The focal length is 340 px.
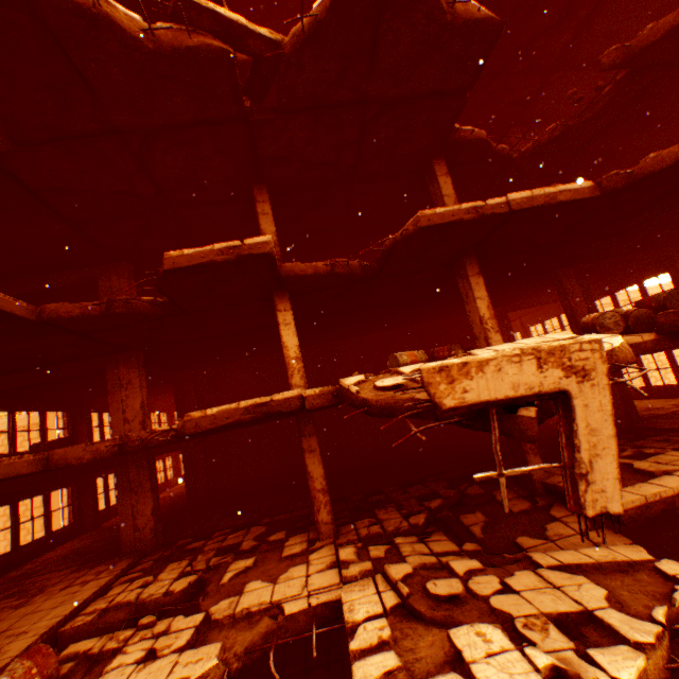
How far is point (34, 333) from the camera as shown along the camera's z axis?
7613 millimetres

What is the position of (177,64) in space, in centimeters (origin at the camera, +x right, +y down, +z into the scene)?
(-271, -462, 569)

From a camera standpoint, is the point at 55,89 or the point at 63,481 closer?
the point at 55,89

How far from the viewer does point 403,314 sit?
13.8 metres

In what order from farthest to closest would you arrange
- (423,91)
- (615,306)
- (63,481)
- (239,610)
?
1. (615,306)
2. (63,481)
3. (423,91)
4. (239,610)

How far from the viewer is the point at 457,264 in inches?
362

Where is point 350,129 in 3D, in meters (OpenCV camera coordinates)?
(0.26, -4.83, 7.82)

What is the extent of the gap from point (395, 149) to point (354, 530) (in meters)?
9.33

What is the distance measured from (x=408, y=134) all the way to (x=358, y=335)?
359 inches

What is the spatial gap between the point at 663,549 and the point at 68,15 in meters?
16.9

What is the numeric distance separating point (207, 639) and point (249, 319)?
7267 millimetres

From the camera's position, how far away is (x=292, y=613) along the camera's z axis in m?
5.00

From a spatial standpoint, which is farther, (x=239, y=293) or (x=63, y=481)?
(x=63, y=481)

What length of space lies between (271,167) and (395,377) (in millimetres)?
6262

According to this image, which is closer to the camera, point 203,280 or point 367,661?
point 367,661

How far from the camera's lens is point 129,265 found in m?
11.1

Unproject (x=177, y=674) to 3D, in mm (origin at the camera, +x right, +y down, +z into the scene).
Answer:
(-1960, 4055, 4113)

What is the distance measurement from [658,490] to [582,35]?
12.6 meters

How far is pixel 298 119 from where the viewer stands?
726 centimetres

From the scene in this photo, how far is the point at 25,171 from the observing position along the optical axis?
701cm

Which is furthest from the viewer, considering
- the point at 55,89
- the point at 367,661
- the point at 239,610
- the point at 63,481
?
the point at 63,481

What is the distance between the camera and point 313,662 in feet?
26.1

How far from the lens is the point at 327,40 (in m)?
5.87
